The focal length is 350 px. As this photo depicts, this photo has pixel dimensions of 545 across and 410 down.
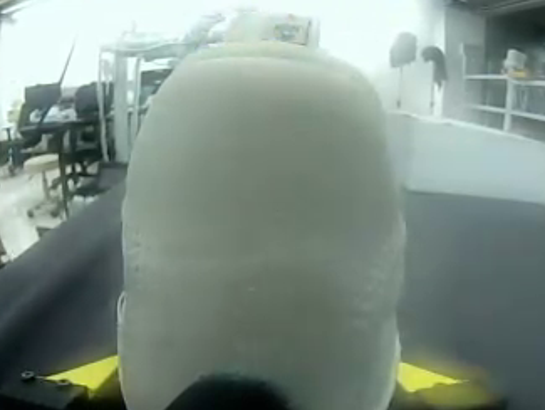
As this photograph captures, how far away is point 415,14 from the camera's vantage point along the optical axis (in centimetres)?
424.5

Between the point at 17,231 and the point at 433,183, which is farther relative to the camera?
the point at 17,231

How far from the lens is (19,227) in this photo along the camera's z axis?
85.07 inches

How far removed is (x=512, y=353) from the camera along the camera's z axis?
0.489ft

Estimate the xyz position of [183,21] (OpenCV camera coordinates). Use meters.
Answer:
(-0.457, -0.983, 1.664)

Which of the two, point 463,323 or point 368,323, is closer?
point 368,323

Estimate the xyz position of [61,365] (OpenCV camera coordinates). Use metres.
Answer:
(-0.098, 0.073, 0.131)

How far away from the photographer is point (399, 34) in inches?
169.13

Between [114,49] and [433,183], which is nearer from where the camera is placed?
[433,183]

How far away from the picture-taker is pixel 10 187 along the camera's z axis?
321.0 cm

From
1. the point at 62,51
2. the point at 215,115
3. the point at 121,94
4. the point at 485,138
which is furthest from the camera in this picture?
the point at 62,51

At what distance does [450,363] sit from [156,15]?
6.705ft

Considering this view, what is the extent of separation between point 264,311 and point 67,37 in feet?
17.03

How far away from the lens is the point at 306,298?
0.204ft

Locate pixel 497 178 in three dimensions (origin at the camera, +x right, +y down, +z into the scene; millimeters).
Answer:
(341, -46, 460)

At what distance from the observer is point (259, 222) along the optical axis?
62 mm

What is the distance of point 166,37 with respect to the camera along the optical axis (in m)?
1.70

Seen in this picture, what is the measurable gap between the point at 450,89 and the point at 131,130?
4381 millimetres

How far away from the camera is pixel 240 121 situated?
0.06 m

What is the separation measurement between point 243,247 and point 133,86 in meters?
2.30

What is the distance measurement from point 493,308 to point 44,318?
277mm

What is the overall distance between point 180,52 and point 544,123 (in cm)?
356.4

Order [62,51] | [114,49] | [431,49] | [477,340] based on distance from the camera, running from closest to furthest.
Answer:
[477,340], [114,49], [62,51], [431,49]
